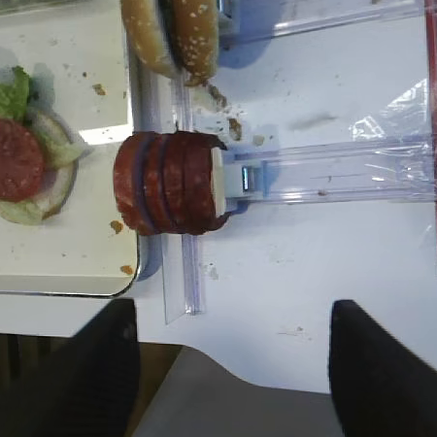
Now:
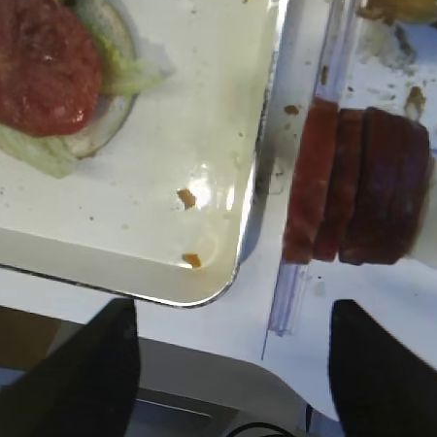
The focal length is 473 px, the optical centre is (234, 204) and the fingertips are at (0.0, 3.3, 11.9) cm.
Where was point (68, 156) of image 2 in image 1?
[37, 212]
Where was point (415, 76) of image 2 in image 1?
[230, 112]
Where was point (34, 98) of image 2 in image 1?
[10, 178]
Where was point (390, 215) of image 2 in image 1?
[184, 185]
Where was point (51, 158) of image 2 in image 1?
[25, 213]
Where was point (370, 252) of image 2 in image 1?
[188, 216]
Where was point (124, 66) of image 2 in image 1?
[55, 148]
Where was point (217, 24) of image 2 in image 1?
[111, 114]
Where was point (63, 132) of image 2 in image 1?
[27, 194]
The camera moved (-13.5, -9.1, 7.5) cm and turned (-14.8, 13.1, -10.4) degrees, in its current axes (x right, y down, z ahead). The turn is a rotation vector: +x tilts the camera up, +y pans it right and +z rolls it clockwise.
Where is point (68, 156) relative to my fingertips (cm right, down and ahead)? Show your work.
Same point in image 1: (37, 212)
Lens distortion: small
With the camera's turn undone = (37, 212) rotated by (14.8, -13.1, 10.4) degrees = (-104, 26)
Disparity in x = -104 - 68 = -172 px
Pixels from centre = -104 - 234 = -338 px
Depth = (focal length · move right - pixels from centre · move ahead) / disparity = (473 · (-13.5) - (-338) · 7.5) / (-172) = (-6385.5 - (-2535)) / (-172) = -3850.5 / (-172) = 22.4 cm
Right of the camera = (x - centre x) · depth / focal length = (68 - 234) · 22.4 / 473 = -7.9 cm
Down from the camera = (y - centre y) · depth / focal length = (156 - 204) · 22.4 / 473 = -2.3 cm
Offset = (right, down, depth) - fingertips = (-7.9, -2.3, 22.4) - (0.0, 3.3, 11.9) = (-7.9, -5.6, 10.5) cm
Between the fingers? no
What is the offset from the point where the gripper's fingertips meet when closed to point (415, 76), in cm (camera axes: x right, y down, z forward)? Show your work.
Same point in image 1: (230, 112)
Lens distortion: small
With the camera's turn undone = (230, 112) rotated by (14.8, -13.1, 10.4) degrees = (145, -39)
Disparity in x = 145 - 415 = -270 px
Pixels from centre = 145 - 234 = -89 px
Depth = (focal length · move right - pixels from centre · move ahead) / disparity = (473 · (-13.5) - (-89) · 7.5) / (-270) = (-6385.5 - (-667.5)) / (-270) = -5718 / (-270) = 21.2 cm
Right of the camera = (x - centre x) · depth / focal length = (415 - 234) · 21.2 / 473 = 8.1 cm
Down from the camera = (y - centre y) · depth / focal length = (76 - 204) · 21.2 / 473 = -5.7 cm
Offset = (right, down, depth) - fingertips = (8.1, -5.7, 21.2) - (0.0, 3.3, 11.9) = (8.1, -9.0, 9.3) cm
Between the fingers? no
